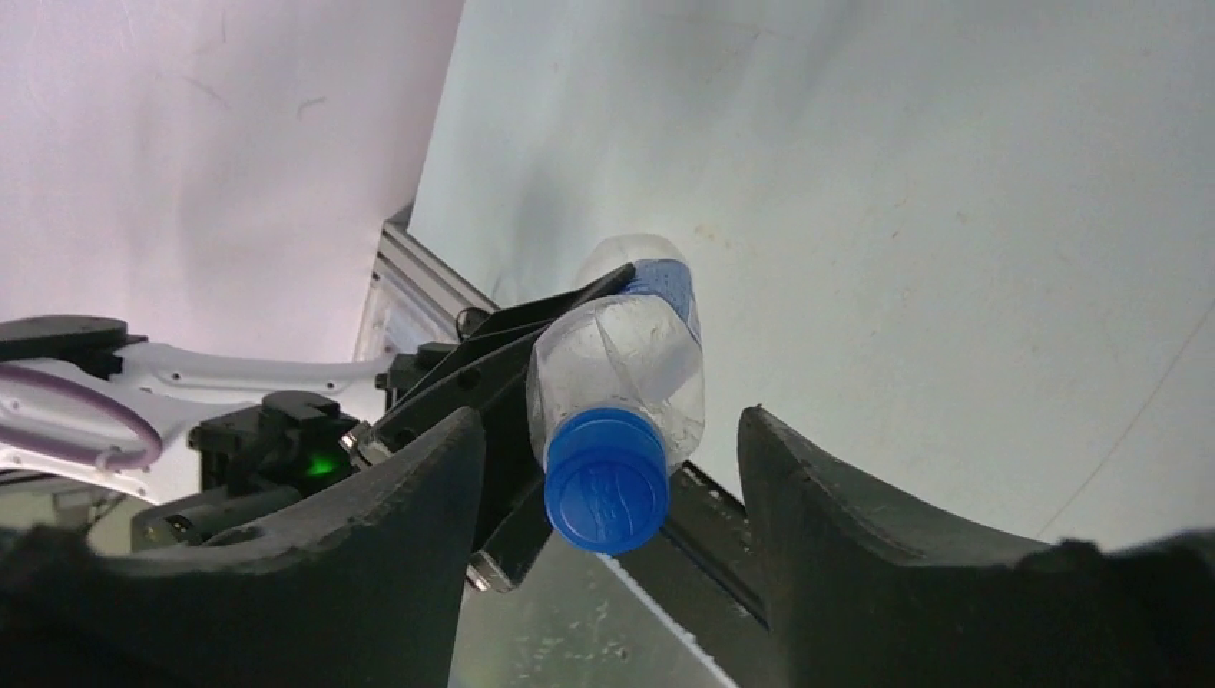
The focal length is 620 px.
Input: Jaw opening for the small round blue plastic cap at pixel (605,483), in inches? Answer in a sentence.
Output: The span of the small round blue plastic cap at pixel (605,483) from edge to edge is 1.1in.
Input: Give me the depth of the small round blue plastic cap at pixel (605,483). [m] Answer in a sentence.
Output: In this image, the depth of the small round blue plastic cap at pixel (605,483) is roughly 0.146m.
